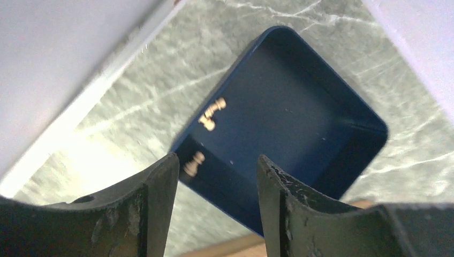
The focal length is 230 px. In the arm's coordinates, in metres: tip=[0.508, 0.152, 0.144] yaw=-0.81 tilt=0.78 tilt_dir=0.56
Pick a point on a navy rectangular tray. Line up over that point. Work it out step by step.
Navy rectangular tray: at (295, 118)
Spot straight below the gripper: (201, 130)
Offset right in the image ≈ 0.119 m
Offset up in the image ≈ 0.015 m
Image right, in the arm's axes = (cos(yaw), sin(yaw)) = (cos(-0.81), sin(-0.81)) = (0.689, -0.724)
Image up, in the arm's axes = (-sin(yaw), cos(yaw)) = (0.724, 0.689)
Move = offset right · image right + offset up · image up = 0.119 · (0.689, -0.724) + 0.015 · (0.724, 0.689) = (0.093, -0.076) m
Goal = tip + move = (0.508, 0.152) + (0.093, -0.076) = (0.601, 0.076) m
Length of the move = √(0.093² + (-0.076)²) = 0.120 m
Lined up before moving (within 0.02 m)? 0.120 ≥ 0.02, so no
